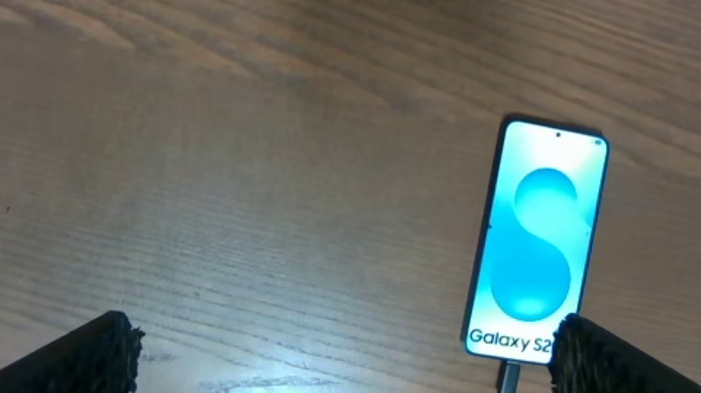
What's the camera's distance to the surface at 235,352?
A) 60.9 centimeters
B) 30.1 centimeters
B)
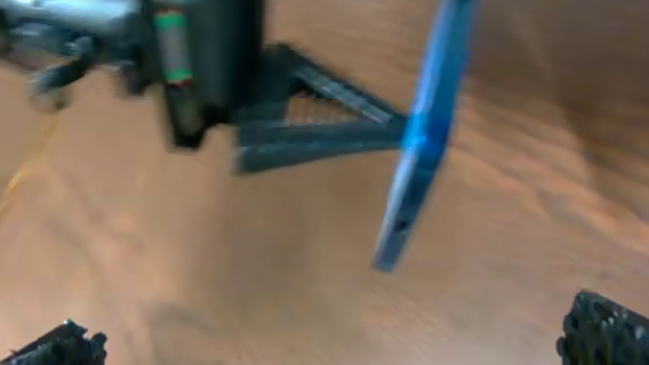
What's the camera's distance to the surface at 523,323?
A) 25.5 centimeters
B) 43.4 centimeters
A)
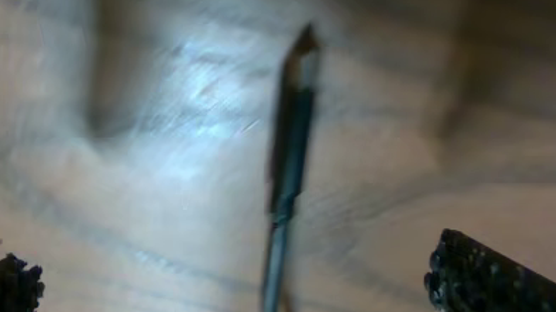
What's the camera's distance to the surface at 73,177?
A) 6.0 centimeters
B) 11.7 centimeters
B)
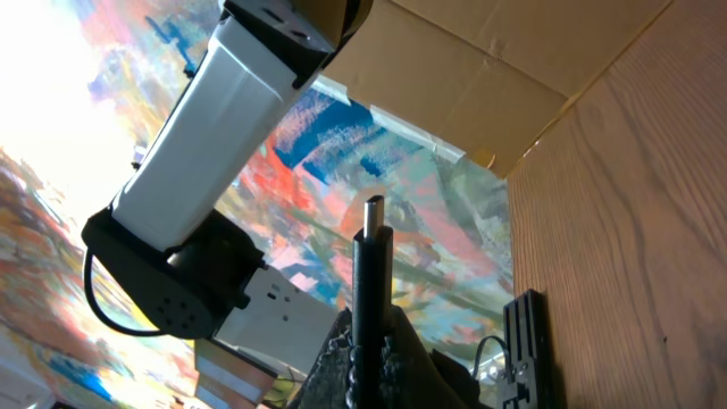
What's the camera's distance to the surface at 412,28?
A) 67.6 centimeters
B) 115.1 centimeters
A)
